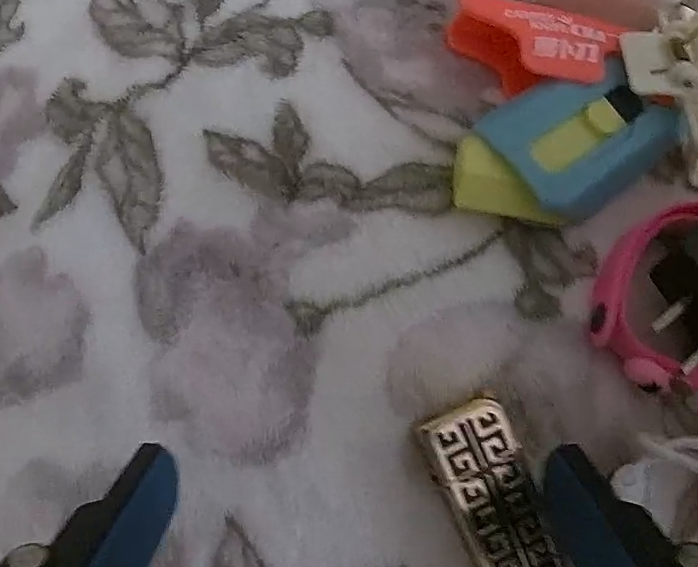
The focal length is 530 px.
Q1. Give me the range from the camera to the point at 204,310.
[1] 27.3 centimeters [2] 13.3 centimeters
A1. [2] 13.3 centimeters

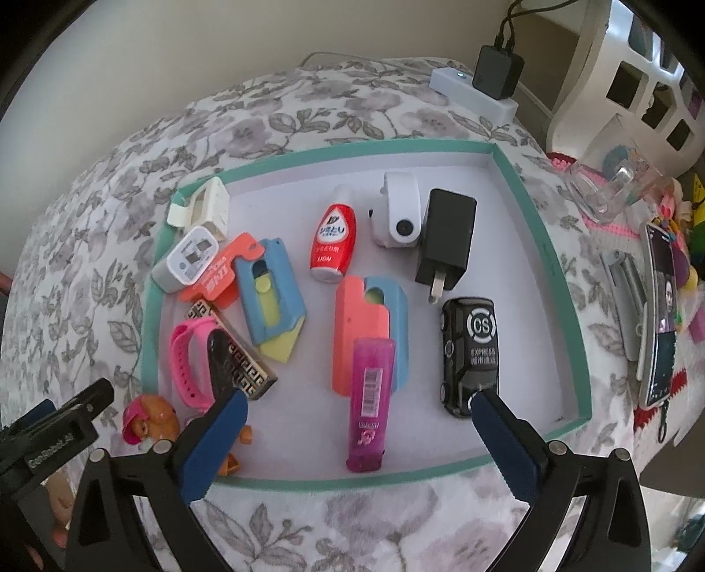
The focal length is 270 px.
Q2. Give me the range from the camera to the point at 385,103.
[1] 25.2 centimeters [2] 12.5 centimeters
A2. [1] 25.2 centimeters

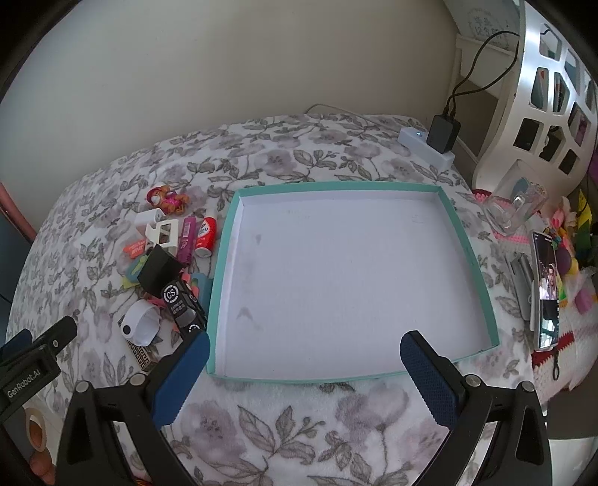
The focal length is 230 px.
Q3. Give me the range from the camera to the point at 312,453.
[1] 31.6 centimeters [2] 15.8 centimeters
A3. [2] 15.8 centimeters

